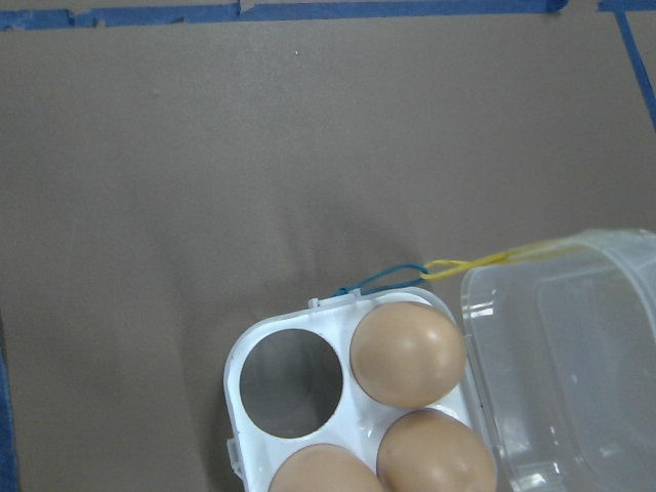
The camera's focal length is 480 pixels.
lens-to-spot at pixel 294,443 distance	186 mm
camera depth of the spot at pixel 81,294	204 mm
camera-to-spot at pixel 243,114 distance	240 mm
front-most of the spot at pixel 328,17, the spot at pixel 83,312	the spot at pixel 83,312
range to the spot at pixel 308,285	232 mm
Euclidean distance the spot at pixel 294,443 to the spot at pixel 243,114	156 mm
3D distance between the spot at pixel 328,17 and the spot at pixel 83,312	197 mm
